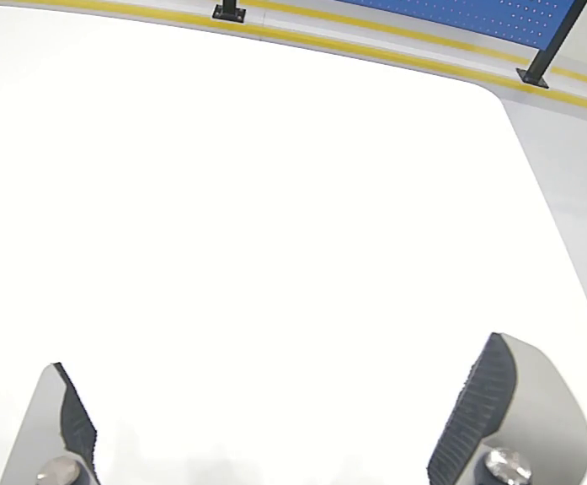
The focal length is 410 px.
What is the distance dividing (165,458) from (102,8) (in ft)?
7.056

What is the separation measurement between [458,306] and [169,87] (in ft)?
0.982

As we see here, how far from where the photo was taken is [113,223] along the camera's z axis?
0.267 meters

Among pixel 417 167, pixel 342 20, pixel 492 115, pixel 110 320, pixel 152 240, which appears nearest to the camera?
pixel 110 320

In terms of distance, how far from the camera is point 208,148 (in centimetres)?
33.4

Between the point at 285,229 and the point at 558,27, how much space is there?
7.590ft

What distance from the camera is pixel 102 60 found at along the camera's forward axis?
1.272 ft

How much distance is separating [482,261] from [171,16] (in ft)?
6.462

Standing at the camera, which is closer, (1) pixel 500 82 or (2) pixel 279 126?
(2) pixel 279 126

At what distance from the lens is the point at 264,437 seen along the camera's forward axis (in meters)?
0.192

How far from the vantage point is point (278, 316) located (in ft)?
0.793

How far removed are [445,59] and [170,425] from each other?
237.0 cm

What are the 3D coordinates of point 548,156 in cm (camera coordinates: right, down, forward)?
(110.9, -37.8, 183.8)

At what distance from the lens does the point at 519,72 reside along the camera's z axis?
2.249m

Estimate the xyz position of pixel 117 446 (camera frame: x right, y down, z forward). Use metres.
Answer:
(-0.081, 0.092, 0.178)

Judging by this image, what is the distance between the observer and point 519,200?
1.194ft

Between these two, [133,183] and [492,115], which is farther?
[492,115]

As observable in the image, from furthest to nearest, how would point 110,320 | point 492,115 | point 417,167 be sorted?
point 492,115 > point 417,167 > point 110,320

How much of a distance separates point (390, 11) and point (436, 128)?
73.12 inches

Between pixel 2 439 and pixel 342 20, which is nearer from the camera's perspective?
pixel 2 439

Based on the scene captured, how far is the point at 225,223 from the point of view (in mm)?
284

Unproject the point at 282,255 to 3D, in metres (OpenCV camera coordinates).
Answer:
(-0.007, 0.008, 0.274)

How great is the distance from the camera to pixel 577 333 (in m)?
0.273
